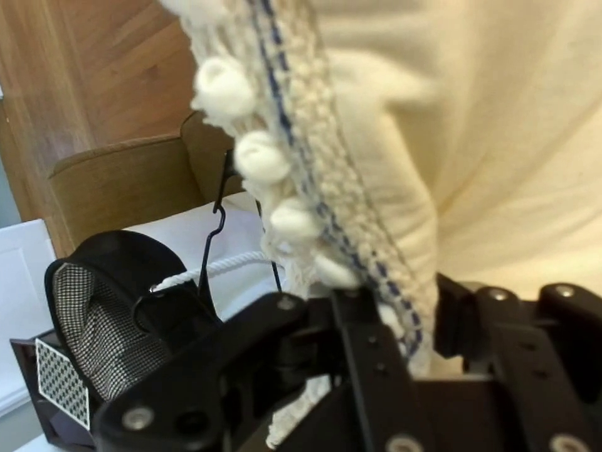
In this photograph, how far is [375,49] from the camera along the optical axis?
0.112m

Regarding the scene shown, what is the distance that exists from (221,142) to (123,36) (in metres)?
1.266

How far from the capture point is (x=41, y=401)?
66.33 inches

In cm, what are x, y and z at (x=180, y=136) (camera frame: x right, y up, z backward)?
(-31.0, 23.1, -117.9)

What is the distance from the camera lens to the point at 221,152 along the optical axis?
110.8 cm

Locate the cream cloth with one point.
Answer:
(546,145)

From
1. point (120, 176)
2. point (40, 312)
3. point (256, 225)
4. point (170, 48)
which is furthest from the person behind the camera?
point (40, 312)

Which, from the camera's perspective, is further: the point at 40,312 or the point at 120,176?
the point at 40,312

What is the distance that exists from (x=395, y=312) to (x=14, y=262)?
3324 mm

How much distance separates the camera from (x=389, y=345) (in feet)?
0.322

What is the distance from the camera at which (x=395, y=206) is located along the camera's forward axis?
119mm

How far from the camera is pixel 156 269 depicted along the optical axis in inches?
27.18

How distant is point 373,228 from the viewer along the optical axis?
0.120 meters

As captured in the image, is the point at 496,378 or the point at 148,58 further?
the point at 148,58

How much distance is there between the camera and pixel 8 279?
2844mm

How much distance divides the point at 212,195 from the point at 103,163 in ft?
0.880

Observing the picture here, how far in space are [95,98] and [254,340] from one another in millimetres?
2515

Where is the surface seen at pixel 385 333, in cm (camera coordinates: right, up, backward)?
(1.9, -2.4, -10.2)
